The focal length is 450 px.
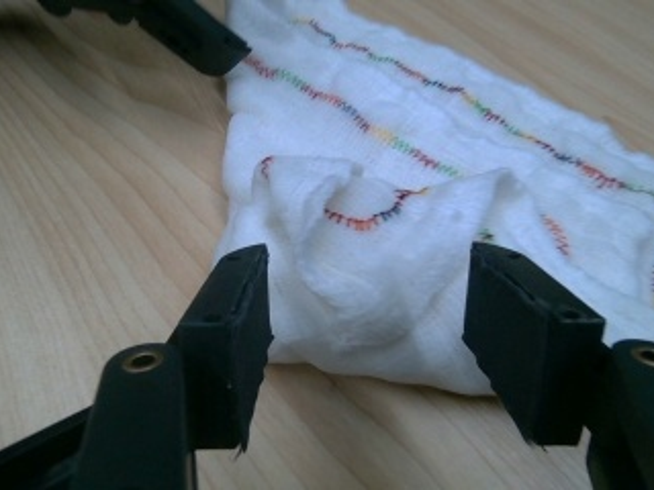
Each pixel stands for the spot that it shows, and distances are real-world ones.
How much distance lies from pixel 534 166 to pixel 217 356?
168 mm

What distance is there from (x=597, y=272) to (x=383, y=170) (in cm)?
8.7

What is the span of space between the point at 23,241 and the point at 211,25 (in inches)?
4.41

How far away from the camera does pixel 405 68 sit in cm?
23.1

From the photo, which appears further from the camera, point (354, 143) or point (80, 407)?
point (354, 143)

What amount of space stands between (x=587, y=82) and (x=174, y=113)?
0.21 metres

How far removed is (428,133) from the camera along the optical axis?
0.628ft

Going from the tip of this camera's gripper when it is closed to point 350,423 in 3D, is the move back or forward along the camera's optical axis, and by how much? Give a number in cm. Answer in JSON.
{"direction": "forward", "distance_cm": 2.0}

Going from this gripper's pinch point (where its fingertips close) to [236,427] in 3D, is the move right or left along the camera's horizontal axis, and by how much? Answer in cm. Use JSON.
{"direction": "left", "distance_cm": 2.4}

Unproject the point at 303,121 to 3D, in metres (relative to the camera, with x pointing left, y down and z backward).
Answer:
(0.010, -0.054, -0.194)

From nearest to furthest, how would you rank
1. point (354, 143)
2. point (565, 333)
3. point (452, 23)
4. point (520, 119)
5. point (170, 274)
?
1. point (565, 333)
2. point (170, 274)
3. point (354, 143)
4. point (520, 119)
5. point (452, 23)

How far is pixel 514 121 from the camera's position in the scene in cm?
21.2

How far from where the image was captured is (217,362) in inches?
2.63

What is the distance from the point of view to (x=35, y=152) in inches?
7.58

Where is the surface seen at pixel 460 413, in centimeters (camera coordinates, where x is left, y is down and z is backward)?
(-4.1, 5.1, -13.5)

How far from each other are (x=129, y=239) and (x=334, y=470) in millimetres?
110

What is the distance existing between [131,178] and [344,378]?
0.12m

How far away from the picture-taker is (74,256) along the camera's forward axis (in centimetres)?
16.3

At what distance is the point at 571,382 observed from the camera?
0.07 meters

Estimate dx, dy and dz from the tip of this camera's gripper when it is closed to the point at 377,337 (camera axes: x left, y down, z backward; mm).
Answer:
(-4, 19, -11)

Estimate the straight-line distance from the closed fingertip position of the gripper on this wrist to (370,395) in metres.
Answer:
0.05

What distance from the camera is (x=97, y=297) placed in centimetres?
15.4

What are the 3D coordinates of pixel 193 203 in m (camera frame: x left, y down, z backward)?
(0.053, -0.017, -0.178)

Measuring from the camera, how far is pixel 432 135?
191 mm

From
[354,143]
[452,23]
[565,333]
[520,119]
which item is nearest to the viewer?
[565,333]

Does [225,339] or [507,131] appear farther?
[507,131]

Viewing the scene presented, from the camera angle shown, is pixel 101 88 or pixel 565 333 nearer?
pixel 565 333
